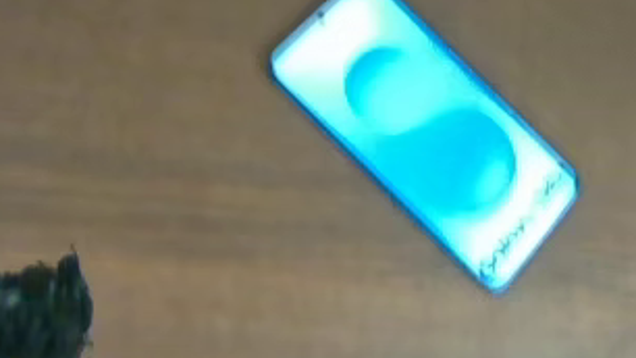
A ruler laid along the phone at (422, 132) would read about sixteen centimetres.
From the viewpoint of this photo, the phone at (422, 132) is thirty-four centimetres away.
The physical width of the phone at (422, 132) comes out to eight centimetres.
